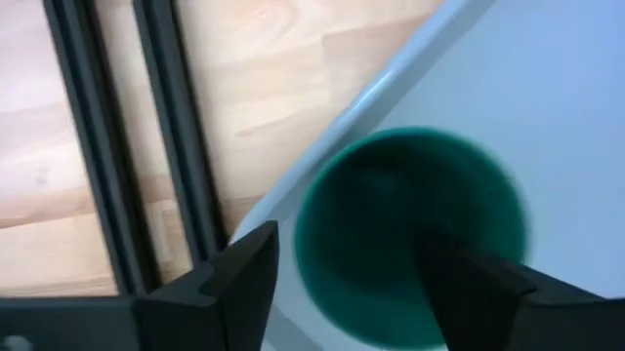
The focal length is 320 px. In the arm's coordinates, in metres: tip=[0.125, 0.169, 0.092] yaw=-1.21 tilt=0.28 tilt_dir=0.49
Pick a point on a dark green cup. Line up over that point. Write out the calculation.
Dark green cup: pixel (411, 179)
Where the gripper would land: (337, 197)
Gap right in the image ≈ 0.044 m
Gap up in the image ≈ 0.012 m
Image right, in the arm's axes = (cos(yaw), sin(yaw)) = (cos(-1.21), sin(-1.21)) = (0.353, -0.936)
Image up, in the arm's axes = (-sin(yaw), cos(yaw)) = (0.936, 0.353)
Move = gap right · image right + gap up · image up = 0.044 · (0.353, -0.936) + 0.012 · (0.936, 0.353) = (0.027, -0.037) m
Target = tip + move = (0.125, 0.169) + (0.027, -0.037) = (0.152, 0.132) m
Distance to move = √(0.027² + (-0.037)²) = 0.046 m
Lined up before the move (within 0.02 m)? 0.046 ≥ 0.02, so no
